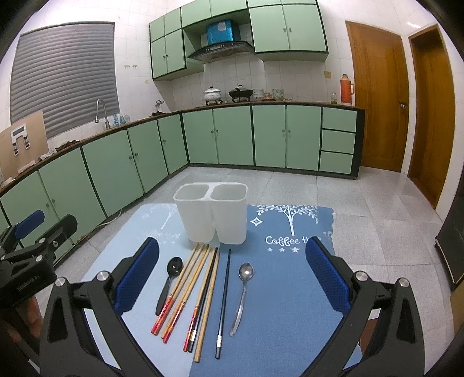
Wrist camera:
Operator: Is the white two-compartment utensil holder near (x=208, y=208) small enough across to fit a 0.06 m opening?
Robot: no
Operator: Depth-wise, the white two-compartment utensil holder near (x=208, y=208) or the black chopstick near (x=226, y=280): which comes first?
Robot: The black chopstick is in front.
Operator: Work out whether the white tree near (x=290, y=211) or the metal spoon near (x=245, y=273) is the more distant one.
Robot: The more distant is the white tree.
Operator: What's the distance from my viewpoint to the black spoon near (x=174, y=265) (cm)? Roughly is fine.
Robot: Looks like 33 cm.
